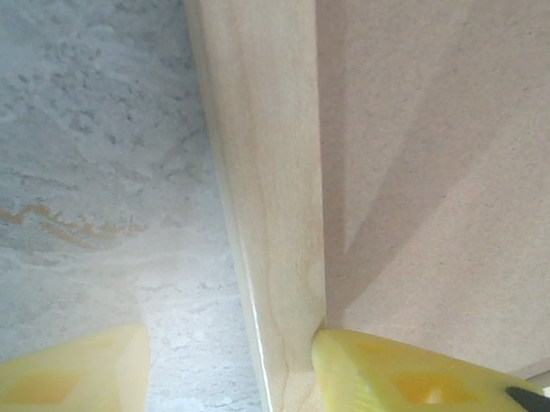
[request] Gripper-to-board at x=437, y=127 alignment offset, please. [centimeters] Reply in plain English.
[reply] Approximately 4.1 cm right and 4.7 cm up.
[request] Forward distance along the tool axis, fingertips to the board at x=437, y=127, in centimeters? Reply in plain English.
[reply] Something like 1.4 cm.
